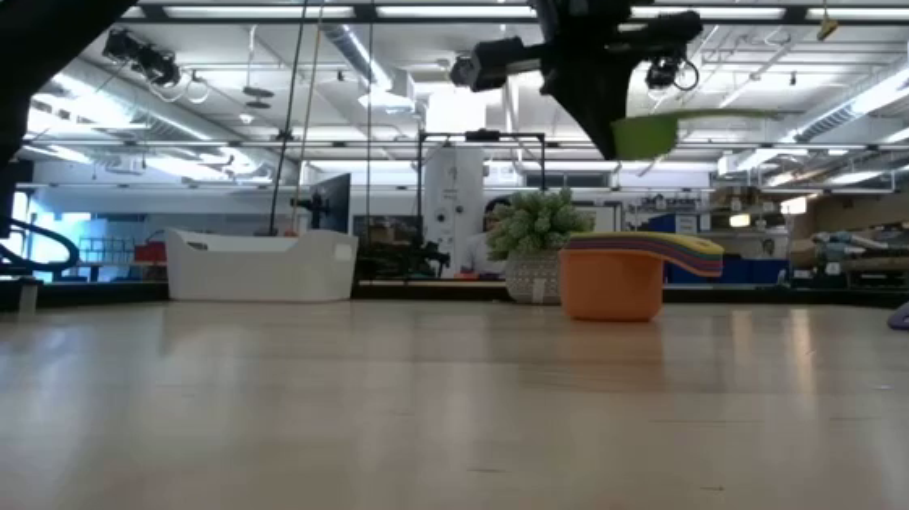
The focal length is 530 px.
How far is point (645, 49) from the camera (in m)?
0.39
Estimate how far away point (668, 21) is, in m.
0.39
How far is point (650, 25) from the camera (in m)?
0.41
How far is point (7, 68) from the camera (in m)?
0.37
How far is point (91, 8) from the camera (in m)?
0.39
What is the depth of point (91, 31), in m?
0.40
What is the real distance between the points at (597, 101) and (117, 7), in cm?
37.1
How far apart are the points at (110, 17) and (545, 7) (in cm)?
33.2
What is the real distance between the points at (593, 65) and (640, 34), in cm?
5.8
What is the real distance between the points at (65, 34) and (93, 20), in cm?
2.1
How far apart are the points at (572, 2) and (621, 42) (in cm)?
6.7
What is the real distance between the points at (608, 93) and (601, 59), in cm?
2.8
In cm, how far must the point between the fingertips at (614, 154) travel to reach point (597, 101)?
4.3
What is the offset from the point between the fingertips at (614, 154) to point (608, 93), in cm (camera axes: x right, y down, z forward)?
-0.5, -4.7, -0.1
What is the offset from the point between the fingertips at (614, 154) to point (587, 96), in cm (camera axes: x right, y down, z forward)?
-2.3, -4.1, -1.5
